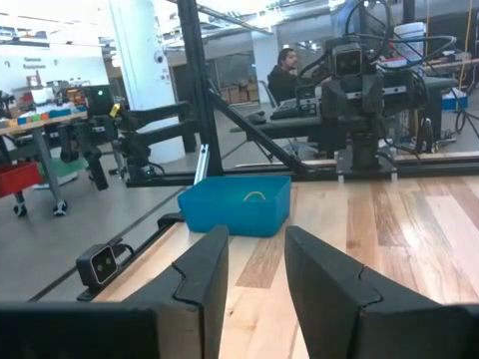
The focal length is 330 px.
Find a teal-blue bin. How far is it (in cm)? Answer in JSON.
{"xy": [241, 202], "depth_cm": 51.8}
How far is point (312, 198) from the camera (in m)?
0.65
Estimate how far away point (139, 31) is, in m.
3.43
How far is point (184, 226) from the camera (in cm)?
61.8
